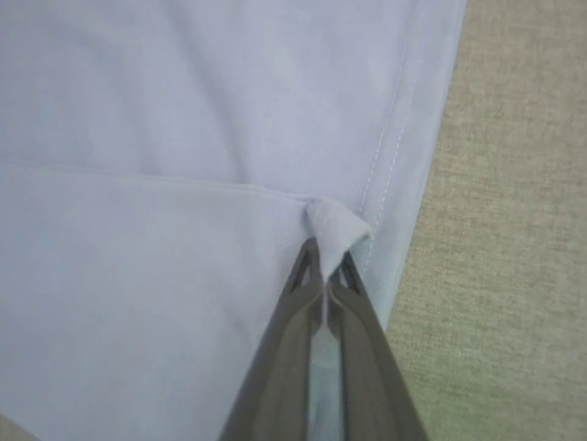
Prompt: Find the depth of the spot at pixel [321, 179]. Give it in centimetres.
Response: 11.4

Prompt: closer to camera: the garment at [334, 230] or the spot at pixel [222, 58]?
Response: garment at [334, 230]

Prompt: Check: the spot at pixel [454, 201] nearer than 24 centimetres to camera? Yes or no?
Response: yes

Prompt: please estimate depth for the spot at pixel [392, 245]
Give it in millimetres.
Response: 105

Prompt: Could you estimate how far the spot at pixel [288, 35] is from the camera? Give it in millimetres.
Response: 130

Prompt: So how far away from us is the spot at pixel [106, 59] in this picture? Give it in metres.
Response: 0.149

